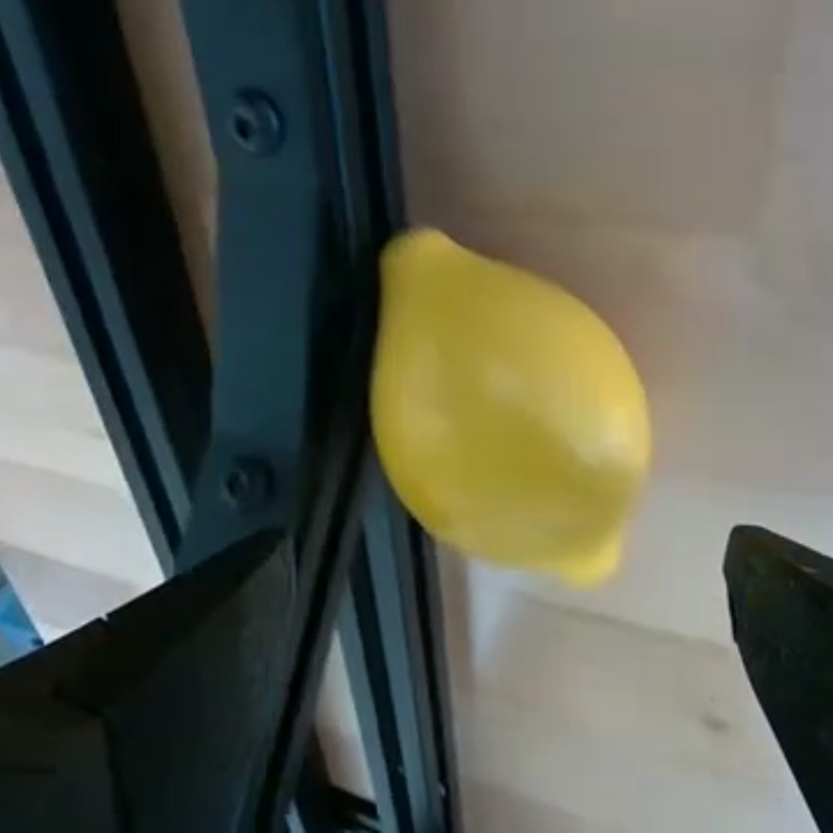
1. left/right + up/down from the gripper axis to the black frame rail near <281, 348>
3.0 cm to the left and 2.9 cm up
2. Lateral offset, tool tip to the small yellow lemon near <510, 436>?
0.2 cm to the right
3. How far in front of the tool tip does the black frame rail near <281, 348> sit along the tool axis, ignoring sideways offset?
0.6 cm
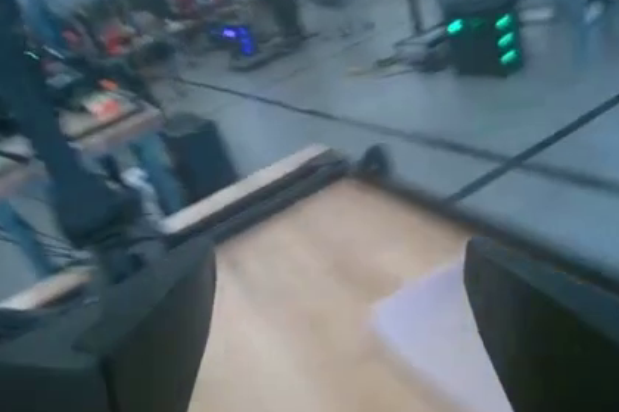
4. left/right + up/down from the gripper axis to the flat translucent brownish sheet near <435, 336>
11.2 cm to the right and 20.1 cm down
5. How far in front of the tool tip does the flat translucent brownish sheet near <435, 336> sit along the tool axis, ignoring sideways offset?
24.6 cm
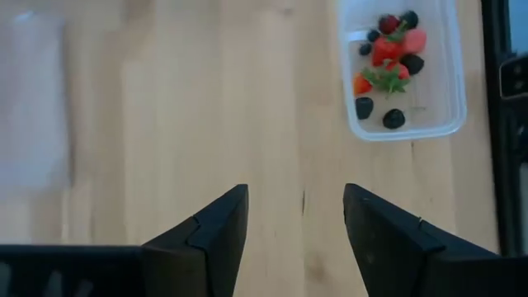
6. left/right + up/down from the gripper axis to the tub near <403, 66>
15.6 cm to the right and 4.2 cm up
7. How far in front of the tool tip does the tub near <403, 66> sit along the tool axis, ignoring sideways offset?
24.2 cm
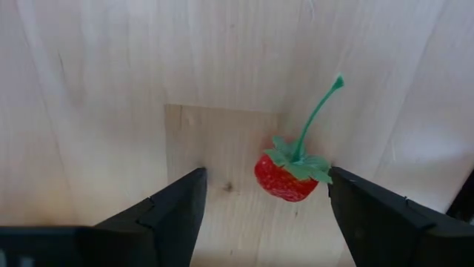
8. left/right + up/down from the gripper axis to the red strawberry near <285, 176>
0.8 cm to the right and 0.9 cm up
